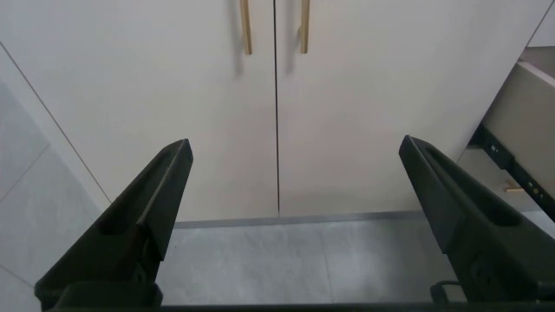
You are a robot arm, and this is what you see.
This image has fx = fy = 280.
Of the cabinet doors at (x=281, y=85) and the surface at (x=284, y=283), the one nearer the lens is the cabinet doors at (x=281, y=85).
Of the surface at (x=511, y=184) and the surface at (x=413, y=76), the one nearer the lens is the surface at (x=413, y=76).
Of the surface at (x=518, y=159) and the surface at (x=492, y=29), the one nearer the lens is the surface at (x=492, y=29).
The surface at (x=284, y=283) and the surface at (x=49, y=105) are 0.611 meters apart.
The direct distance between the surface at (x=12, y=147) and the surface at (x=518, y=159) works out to 0.852 meters.
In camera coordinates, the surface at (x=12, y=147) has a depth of 0.448 meters.
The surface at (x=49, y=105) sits 0.457 meters from the camera.
